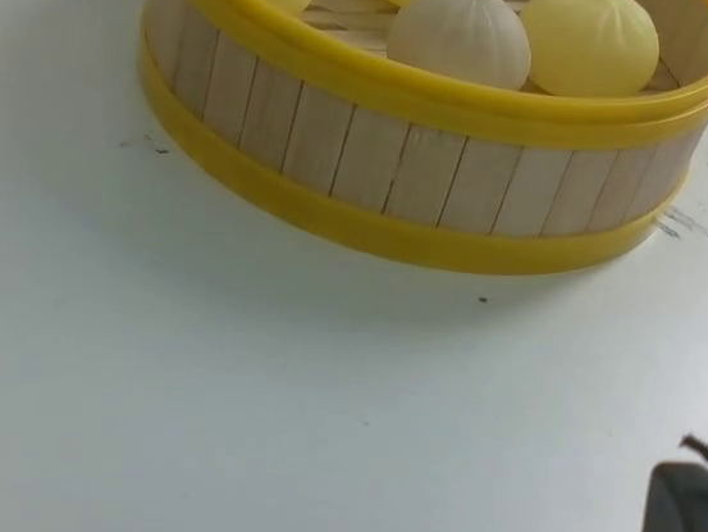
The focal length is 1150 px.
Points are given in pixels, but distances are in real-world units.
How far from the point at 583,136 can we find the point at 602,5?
0.09 metres

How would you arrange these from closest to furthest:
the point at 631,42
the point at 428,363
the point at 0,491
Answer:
the point at 0,491 → the point at 428,363 → the point at 631,42

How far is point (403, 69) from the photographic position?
1.152 feet

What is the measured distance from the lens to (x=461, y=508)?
0.31 metres

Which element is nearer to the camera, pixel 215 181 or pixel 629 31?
pixel 215 181

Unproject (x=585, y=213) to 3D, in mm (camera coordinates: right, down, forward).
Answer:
(78, -18, 390)

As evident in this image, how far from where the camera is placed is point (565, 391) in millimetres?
358

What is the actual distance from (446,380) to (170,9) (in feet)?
0.52

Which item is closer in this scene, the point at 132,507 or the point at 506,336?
the point at 132,507

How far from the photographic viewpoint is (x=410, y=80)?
35.0cm

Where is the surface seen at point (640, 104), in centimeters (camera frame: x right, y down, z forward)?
(9.2, -5.2, 37.2)

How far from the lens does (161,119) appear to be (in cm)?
41.2

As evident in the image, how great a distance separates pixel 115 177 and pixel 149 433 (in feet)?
0.37

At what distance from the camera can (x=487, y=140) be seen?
35.8cm

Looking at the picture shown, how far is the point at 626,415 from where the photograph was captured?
0.36m

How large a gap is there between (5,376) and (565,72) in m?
0.23

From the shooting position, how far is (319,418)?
32.3cm

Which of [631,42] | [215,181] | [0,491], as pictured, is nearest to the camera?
[0,491]

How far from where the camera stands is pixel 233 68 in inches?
14.72

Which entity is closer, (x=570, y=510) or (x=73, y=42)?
(x=570, y=510)

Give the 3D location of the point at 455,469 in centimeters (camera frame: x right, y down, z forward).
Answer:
(2.8, 5.6, 32.1)

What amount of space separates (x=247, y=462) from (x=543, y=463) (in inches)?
3.41

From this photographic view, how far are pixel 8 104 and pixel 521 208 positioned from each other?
18.0 centimetres
